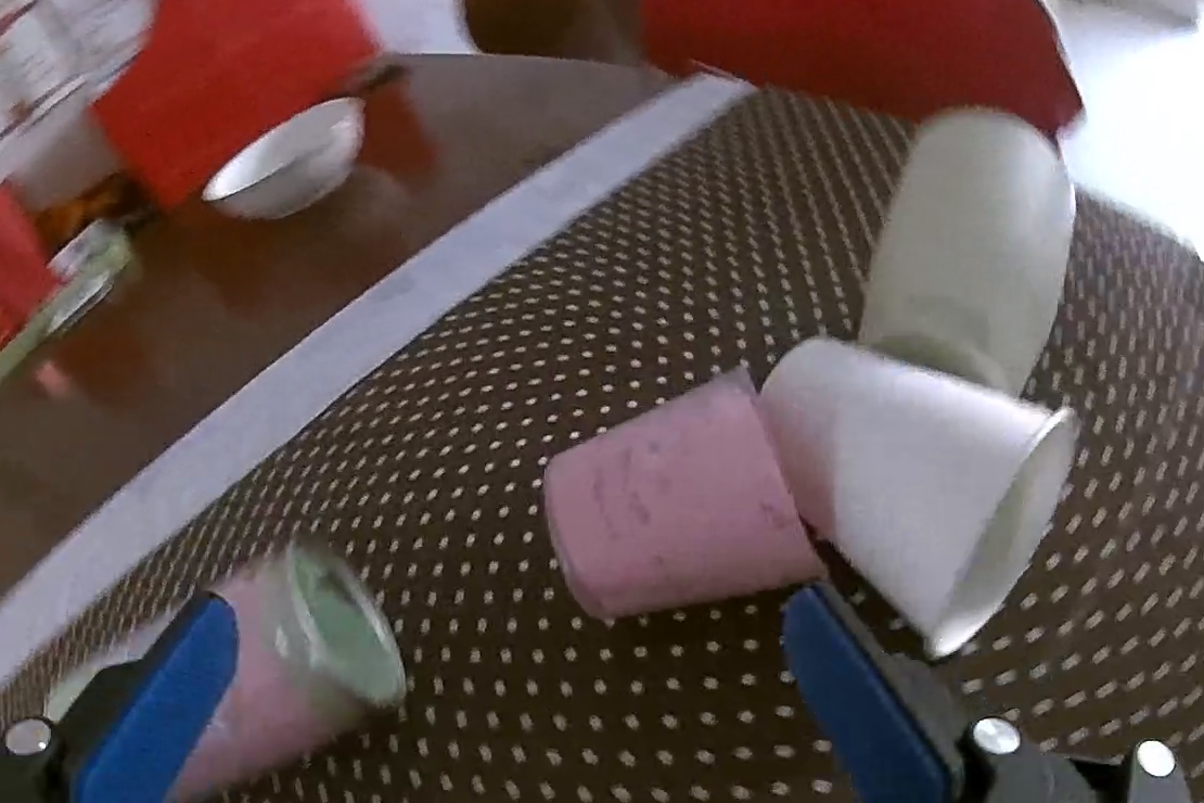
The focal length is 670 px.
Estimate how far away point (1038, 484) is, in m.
0.16
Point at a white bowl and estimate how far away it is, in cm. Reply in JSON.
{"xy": [299, 161], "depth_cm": 55.4}
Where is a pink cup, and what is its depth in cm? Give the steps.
Position in the image: (674, 509)
Edges: (558, 557), (780, 472)
Apparent size = √((780 − 558)² + (557 − 472)²) = 238 px
Real size ≈ 6.8 cm
Distance from the camera = focal length × real size ÷ apparent size = 670 × 6.8 ÷ 238 = 19.1 cm
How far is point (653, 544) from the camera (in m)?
0.18
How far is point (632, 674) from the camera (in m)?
0.20
